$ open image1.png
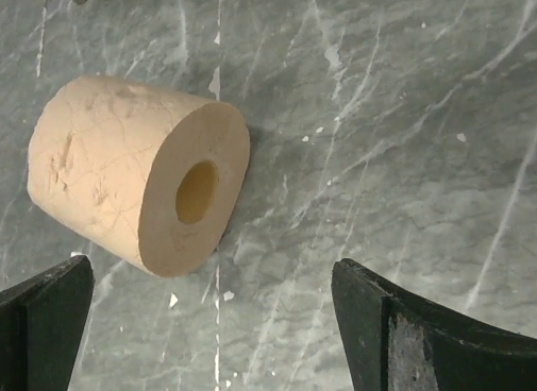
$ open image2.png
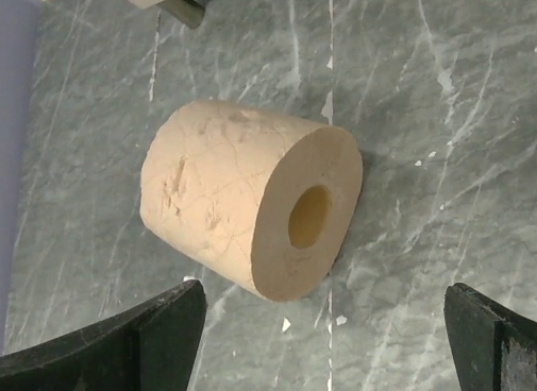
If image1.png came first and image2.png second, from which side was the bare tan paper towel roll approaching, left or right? left
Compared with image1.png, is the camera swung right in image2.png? no
